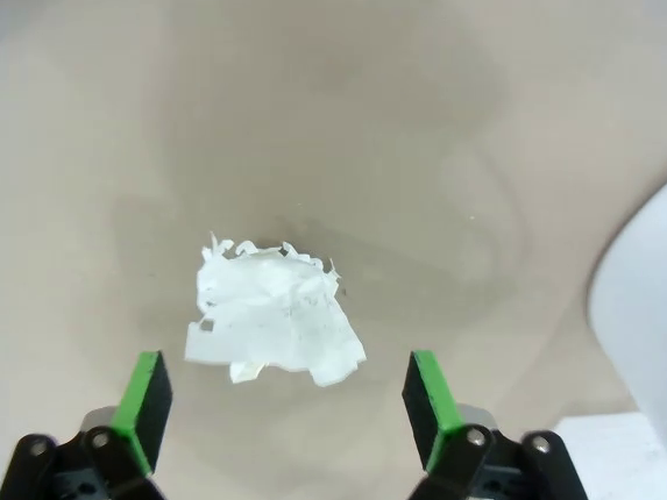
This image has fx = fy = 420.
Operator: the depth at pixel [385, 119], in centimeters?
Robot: 15.4 cm
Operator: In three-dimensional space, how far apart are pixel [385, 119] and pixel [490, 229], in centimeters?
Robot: 7.0 cm
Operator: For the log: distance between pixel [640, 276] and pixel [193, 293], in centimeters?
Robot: 21.2 cm
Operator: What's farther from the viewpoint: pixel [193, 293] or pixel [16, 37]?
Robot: pixel [193, 293]
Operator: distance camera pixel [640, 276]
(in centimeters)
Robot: 16.3 cm
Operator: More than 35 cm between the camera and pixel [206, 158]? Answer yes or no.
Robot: no
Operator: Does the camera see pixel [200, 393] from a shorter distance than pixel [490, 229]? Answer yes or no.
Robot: no
